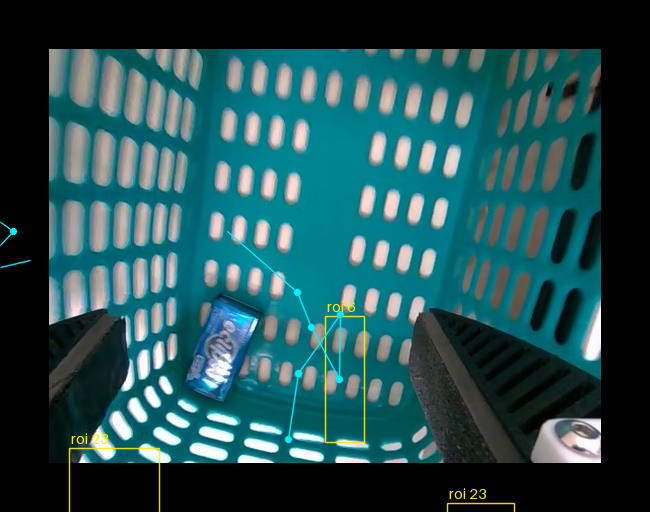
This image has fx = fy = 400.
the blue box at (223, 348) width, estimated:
0.04 m
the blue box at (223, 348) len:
0.08 m
